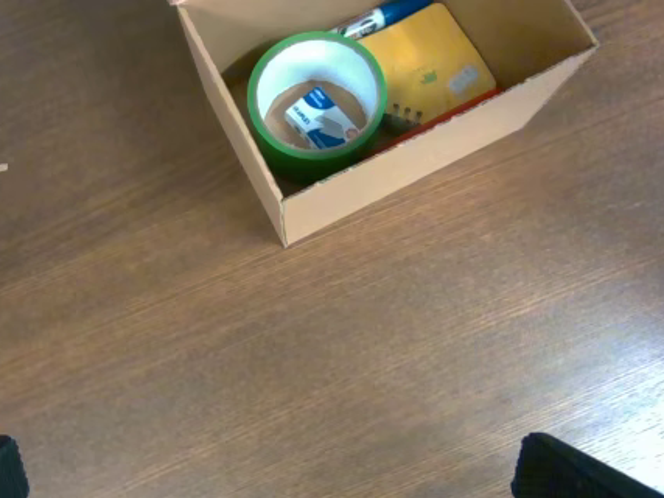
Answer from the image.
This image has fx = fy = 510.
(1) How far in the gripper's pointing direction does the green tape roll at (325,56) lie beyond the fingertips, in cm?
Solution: 30.8 centimetres
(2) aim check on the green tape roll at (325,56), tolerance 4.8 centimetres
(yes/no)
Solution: No
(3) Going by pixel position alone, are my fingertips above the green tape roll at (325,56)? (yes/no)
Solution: No
